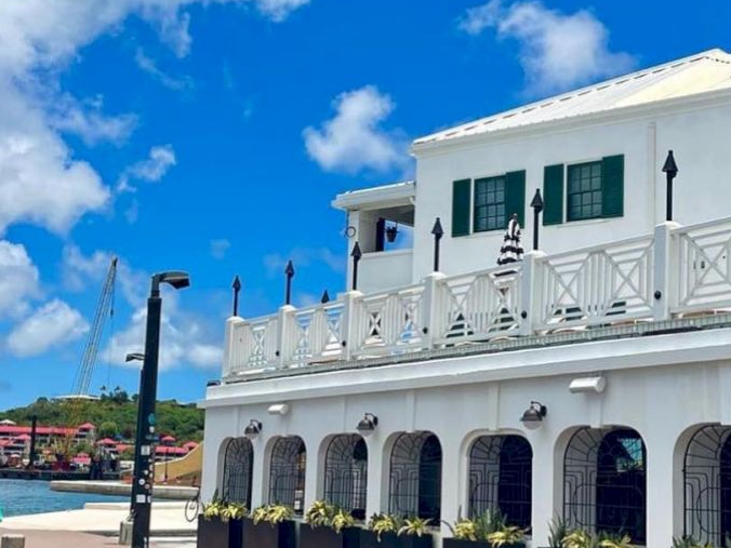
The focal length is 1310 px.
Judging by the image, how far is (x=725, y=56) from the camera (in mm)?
23628

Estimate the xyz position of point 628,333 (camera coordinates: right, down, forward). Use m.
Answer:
(3.00, 0.68, 14.80)

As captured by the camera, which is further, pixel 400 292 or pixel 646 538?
pixel 400 292

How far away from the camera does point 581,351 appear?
50.5ft

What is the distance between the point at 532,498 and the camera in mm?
16314

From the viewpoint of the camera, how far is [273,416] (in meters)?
22.3

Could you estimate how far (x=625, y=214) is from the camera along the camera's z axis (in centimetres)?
2104

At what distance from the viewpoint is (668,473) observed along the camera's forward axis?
1404 cm

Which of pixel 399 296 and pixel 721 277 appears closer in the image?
pixel 721 277

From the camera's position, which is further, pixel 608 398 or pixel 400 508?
pixel 400 508

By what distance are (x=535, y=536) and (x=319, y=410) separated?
5876 mm

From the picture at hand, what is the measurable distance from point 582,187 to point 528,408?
675 centimetres

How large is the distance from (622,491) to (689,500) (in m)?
1.76

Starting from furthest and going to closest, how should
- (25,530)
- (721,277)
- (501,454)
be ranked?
(25,530), (501,454), (721,277)

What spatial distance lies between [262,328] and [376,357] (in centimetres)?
417

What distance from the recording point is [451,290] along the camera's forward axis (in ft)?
61.3

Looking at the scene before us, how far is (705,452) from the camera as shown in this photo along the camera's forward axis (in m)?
14.2

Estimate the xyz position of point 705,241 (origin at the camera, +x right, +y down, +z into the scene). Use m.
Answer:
(4.59, -0.44, 17.51)

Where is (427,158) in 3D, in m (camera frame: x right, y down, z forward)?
(1.17, -2.18, 24.68)

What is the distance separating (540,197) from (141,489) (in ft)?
24.3

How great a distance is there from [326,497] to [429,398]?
3.86 meters

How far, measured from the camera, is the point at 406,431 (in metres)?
18.8

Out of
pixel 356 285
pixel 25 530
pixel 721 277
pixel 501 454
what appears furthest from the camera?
pixel 25 530
